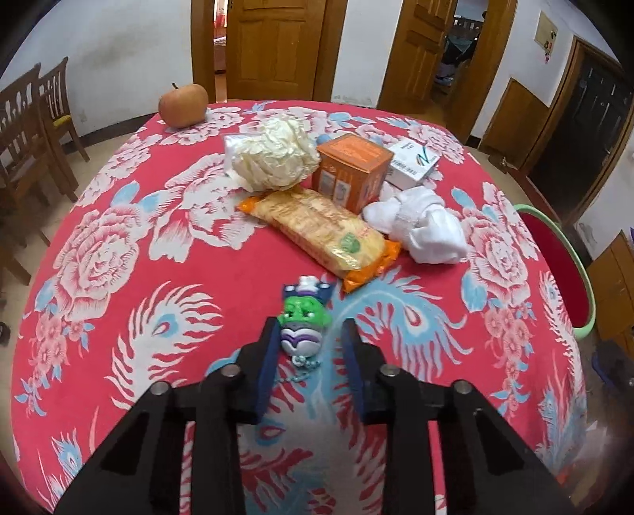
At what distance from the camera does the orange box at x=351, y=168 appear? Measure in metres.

around 0.154 m

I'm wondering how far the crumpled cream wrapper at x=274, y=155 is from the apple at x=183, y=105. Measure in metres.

around 0.215 m

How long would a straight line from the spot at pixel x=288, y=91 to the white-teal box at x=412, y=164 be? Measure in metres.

around 1.893 m

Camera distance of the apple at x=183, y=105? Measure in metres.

around 0.229 m

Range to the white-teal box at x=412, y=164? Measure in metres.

around 0.215 m

